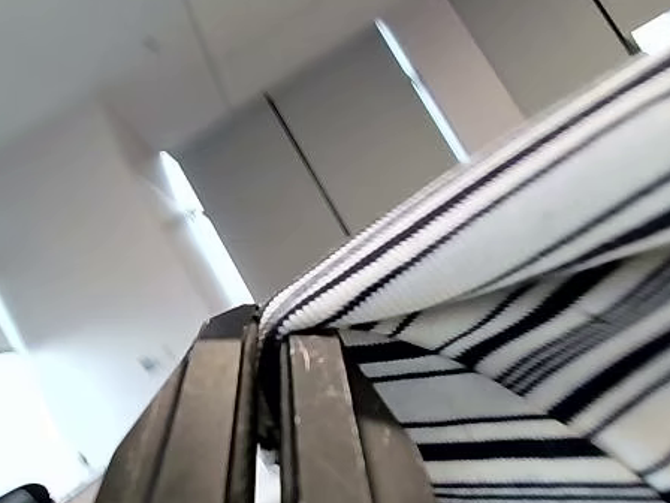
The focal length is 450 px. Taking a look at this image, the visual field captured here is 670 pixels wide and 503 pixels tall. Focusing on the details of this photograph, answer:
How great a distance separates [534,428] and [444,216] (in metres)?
0.05

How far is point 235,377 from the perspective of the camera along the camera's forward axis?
0.07 m

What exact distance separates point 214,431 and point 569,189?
7.1 centimetres

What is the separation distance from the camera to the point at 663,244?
0.09 meters

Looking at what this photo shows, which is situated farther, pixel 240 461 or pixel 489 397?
pixel 489 397

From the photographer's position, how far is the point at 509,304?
0.09 metres

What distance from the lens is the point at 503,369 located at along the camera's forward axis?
91 mm

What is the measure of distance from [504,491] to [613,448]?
0.02 m

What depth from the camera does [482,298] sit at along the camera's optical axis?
0.09 metres

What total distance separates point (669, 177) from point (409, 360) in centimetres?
5.4

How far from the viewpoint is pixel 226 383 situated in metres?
0.06

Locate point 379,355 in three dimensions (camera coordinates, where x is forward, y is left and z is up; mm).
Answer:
(95, -9, -22)

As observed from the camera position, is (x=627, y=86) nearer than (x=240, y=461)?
No

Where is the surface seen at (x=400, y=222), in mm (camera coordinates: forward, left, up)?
(88, -12, 5)

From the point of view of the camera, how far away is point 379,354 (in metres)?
0.09

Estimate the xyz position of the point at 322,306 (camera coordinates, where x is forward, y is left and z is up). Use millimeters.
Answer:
(83, 2, -10)

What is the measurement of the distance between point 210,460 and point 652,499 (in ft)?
0.31

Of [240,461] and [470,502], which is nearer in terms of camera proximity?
[240,461]

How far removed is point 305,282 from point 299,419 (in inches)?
1.25

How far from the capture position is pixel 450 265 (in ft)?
0.27

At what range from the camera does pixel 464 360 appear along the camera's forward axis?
0.09 meters
